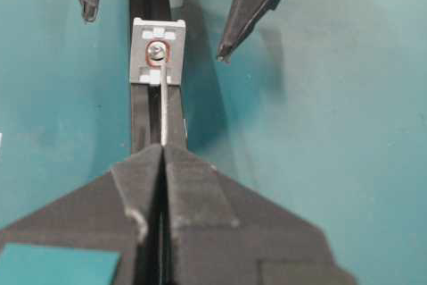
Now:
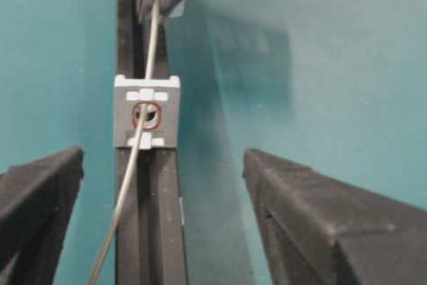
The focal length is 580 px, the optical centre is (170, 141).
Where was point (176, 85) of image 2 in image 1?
[183, 25]
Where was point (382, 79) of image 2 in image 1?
[356, 60]
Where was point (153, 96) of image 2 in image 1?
[164, 35]
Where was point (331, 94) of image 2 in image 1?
[311, 69]
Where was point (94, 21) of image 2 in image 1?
[106, 8]
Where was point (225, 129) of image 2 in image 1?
[219, 92]
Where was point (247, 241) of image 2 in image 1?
[238, 175]
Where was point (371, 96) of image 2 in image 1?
[346, 73]
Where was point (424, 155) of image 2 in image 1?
[391, 118]
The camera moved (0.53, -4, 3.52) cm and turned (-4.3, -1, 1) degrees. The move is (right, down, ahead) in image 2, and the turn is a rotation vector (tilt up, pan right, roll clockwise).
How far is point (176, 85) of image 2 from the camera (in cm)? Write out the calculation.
Same point in image 1: (183, 25)
Lens distortion: small
Without the rotation = (183, 25) rotated by (4.3, 1, -1) degrees = (191, -21)
Parallax in y = -21 - 85 = -106 px
Pixels from centre = -21 - 141 = -162 px
Depth = (focal length · move down - pixels from centre · move ahead) / parallax = (580 · (-4) - (-162) · 3.52) / (-106) = (-2320 - (-570.24)) / (-106) = -1749.76 / (-106) = 16.5 cm
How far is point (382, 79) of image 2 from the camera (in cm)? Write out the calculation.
Same point in image 1: (356, 60)
Lens distortion: small
Without the rotation = (356, 60) rotated by (4.3, 1, -1) degrees = (368, 11)
Parallax in y = 11 - 79 = -68 px
Pixels from centre = 11 - 141 = -130 px
Depth = (focal length · move down - pixels from centre · move ahead) / parallax = (580 · (-4) - (-130) · 3.52) / (-68) = (-2320 - (-457.6)) / (-68) = -1862.4 / (-68) = 27.4 cm
